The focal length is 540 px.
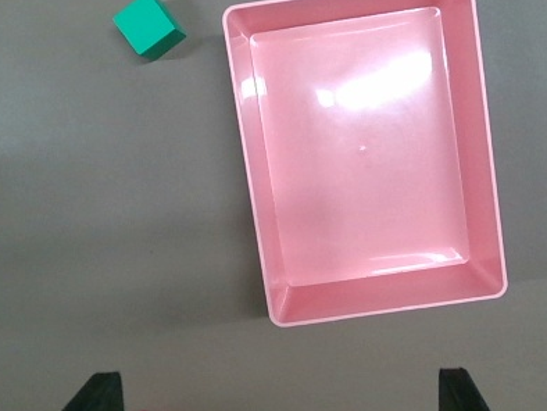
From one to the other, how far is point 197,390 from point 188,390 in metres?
0.01

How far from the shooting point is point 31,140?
65.0 cm

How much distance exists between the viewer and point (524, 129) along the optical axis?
587mm

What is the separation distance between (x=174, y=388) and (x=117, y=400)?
22.00 inches

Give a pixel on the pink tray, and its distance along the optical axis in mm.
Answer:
[490,193], 510 mm

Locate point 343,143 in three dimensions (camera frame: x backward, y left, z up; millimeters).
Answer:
(-610, -81, 71)

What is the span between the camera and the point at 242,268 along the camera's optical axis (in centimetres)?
64.7

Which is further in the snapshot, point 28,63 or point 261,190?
point 28,63

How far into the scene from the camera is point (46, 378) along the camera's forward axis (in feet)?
2.28

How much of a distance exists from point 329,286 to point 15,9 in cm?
48.2

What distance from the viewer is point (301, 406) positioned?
664 millimetres

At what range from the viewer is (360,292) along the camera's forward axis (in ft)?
1.95

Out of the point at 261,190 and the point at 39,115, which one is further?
the point at 39,115

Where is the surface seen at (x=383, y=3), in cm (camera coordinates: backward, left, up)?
(-54.1, -11.4, 21.0)

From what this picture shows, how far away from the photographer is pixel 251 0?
59.8 cm

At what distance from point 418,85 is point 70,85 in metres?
0.40

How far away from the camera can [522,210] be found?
60.0 cm

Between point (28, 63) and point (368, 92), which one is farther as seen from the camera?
point (28, 63)
